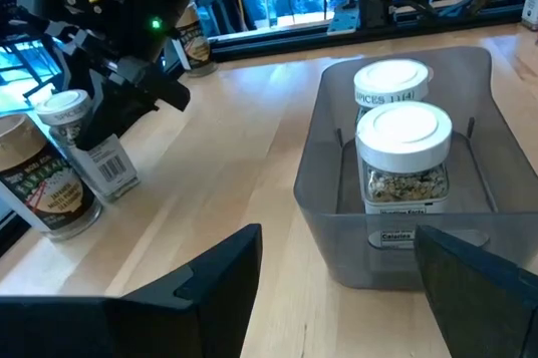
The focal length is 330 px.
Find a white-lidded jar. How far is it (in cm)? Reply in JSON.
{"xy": [402, 135], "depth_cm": 15.1}
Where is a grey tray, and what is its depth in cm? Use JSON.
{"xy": [494, 187], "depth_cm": 25.3}
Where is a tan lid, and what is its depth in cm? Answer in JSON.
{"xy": [10, 139], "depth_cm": 25.6}
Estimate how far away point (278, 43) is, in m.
0.58
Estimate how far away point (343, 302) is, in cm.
21.5
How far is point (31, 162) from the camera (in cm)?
27.0
